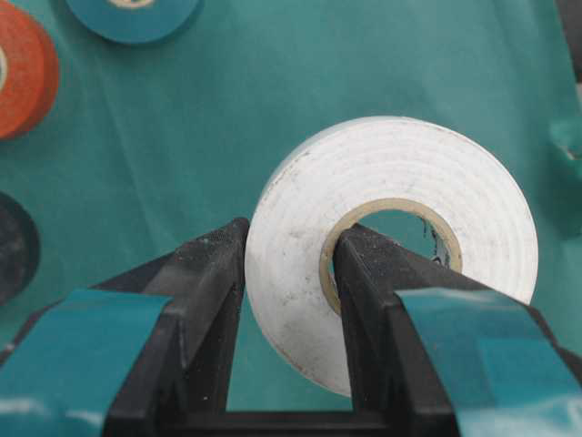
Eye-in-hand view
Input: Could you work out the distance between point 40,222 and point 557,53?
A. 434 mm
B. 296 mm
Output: B.
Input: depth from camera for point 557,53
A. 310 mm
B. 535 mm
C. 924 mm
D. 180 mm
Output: A.
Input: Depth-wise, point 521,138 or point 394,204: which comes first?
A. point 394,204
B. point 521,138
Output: A.
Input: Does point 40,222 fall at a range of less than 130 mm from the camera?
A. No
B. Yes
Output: A.
